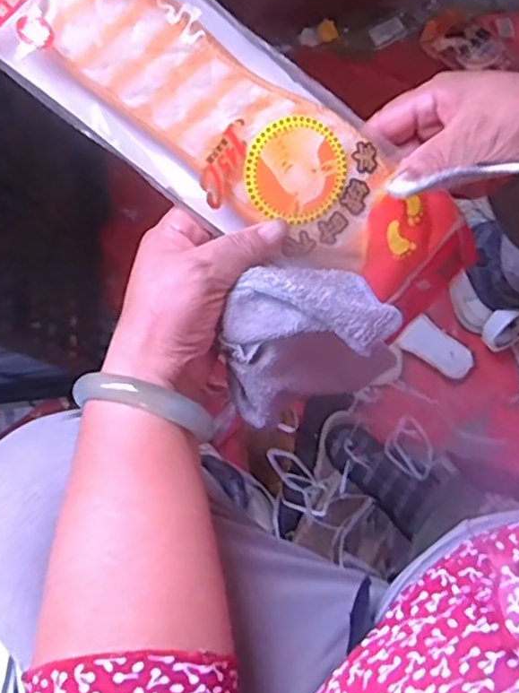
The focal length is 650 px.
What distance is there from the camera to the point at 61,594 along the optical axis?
1.018ft

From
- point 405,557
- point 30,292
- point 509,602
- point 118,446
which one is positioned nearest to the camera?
point 509,602

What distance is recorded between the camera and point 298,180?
35.4 cm

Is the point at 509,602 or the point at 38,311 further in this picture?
the point at 38,311

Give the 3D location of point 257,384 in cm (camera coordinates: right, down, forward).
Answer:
(-0.1, 2.0, 36.0)

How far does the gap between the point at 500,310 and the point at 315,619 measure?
18.52 inches

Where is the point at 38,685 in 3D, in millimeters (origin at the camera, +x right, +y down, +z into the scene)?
(-96, 147, 302)

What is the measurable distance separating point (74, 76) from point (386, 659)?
0.312 meters

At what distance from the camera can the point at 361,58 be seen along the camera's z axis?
0.894 metres

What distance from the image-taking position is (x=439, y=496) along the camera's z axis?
0.816 metres

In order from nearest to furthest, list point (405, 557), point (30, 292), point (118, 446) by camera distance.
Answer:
point (118, 446)
point (30, 292)
point (405, 557)

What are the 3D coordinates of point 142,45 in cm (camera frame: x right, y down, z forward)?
(-6.0, -15.5, 32.5)

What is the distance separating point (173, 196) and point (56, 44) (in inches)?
3.76

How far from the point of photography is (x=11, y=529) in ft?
1.146

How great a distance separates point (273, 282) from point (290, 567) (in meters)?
0.206

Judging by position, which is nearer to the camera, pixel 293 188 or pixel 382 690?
pixel 382 690

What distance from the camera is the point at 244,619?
408 mm

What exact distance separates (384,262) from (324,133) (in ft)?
0.273

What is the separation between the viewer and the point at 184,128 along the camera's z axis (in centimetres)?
33.9

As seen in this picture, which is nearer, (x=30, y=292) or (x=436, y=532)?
(x=30, y=292)

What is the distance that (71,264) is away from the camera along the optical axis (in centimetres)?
71.7

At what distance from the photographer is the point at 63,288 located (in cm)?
69.2

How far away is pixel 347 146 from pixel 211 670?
270 millimetres
